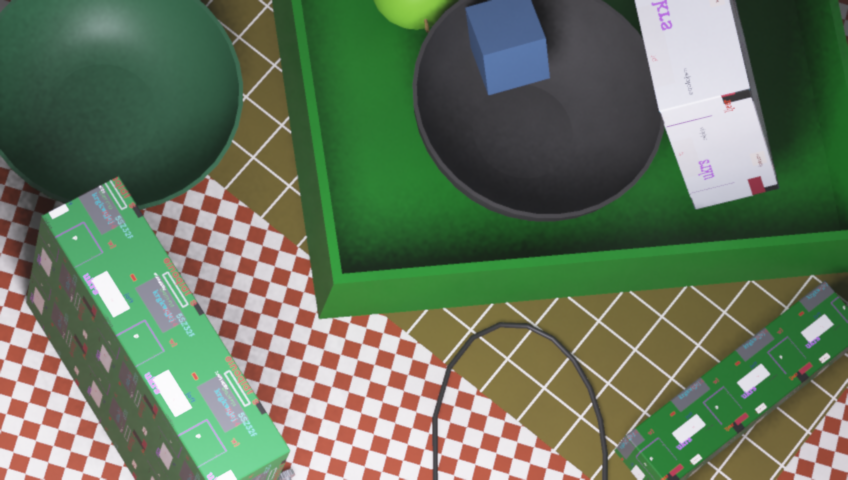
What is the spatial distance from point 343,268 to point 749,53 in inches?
14.05

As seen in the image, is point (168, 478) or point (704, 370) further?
point (704, 370)

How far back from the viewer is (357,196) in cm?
242.9

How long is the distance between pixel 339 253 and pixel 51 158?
0.21m

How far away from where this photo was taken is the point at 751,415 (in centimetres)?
238.3

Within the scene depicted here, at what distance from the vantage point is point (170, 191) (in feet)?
7.79

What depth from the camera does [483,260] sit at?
7.967 ft

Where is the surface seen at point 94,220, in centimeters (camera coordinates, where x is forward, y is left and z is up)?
(220.8, 21.4, 1.3)

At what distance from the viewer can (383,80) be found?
2464mm

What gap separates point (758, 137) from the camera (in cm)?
235.0

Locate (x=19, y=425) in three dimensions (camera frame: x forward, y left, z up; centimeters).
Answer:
(233.2, 27.8, -12.7)

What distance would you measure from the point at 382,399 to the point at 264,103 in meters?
0.23

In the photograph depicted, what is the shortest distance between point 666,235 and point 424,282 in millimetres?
208

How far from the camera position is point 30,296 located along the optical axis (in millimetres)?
2341

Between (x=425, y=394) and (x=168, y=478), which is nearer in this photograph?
(x=168, y=478)

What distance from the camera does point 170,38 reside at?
242.9 cm
